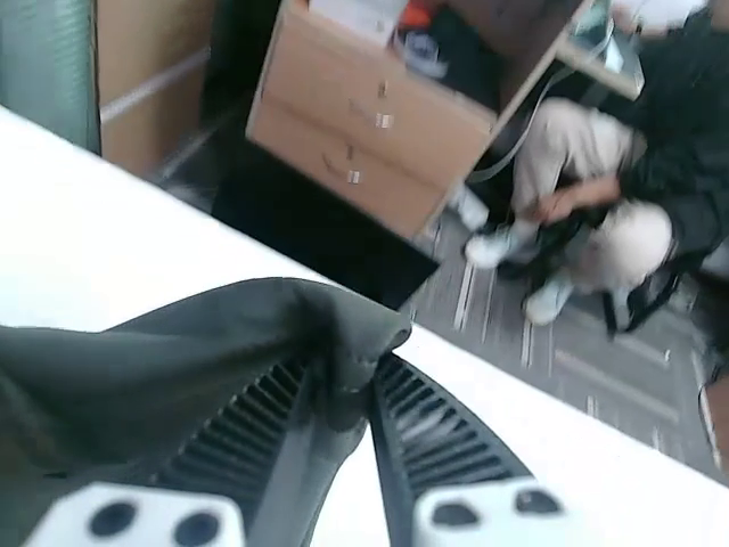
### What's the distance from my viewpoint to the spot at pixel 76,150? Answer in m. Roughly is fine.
0.47

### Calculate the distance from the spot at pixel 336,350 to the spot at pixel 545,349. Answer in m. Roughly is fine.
1.51

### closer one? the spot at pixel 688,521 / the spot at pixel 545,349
spot at pixel 688,521

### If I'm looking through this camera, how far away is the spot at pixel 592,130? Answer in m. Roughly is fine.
1.38

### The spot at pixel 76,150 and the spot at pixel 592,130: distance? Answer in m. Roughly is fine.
1.28

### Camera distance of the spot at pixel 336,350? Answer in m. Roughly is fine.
0.13

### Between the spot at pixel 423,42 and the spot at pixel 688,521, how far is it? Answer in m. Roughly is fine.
1.03

